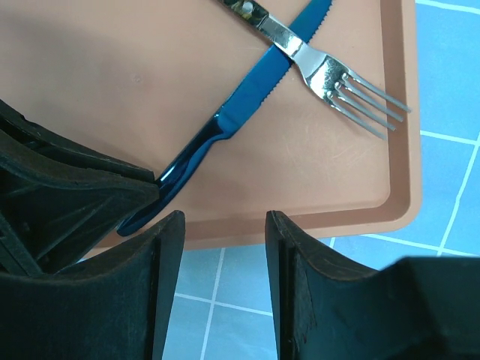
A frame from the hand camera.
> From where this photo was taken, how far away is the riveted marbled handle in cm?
18.0 centimetres.
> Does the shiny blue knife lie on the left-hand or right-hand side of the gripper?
Right.
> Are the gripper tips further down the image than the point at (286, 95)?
Yes.
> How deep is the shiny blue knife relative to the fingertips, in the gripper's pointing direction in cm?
8.5 centimetres.
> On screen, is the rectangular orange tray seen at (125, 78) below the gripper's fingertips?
No.
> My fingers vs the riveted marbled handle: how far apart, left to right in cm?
Right 1.4 centimetres.
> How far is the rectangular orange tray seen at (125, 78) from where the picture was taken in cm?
19.7 centimetres.
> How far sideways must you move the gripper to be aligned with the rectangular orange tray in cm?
Left 6.7 centimetres.
